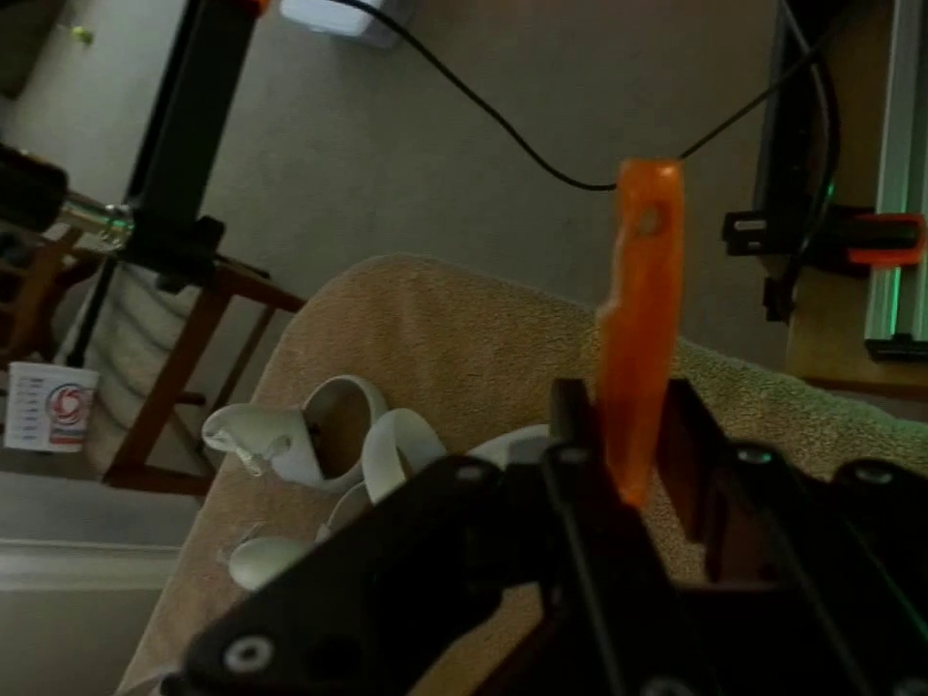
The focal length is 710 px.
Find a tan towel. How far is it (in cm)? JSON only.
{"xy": [460, 339], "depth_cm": 54.5}
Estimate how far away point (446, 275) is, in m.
0.573
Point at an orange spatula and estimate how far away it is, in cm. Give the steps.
Pixel: (641, 310)
Edges: (600, 326), (676, 337)
Apparent size = √((676 - 600)² + (337 - 326)²) = 77 px
Real size ≈ 1.6 cm
Distance from the camera = focal length · real size / apparent size = 710 · 1.6 / 77 = 14.8 cm
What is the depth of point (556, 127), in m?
1.574
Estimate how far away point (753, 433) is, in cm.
40.9
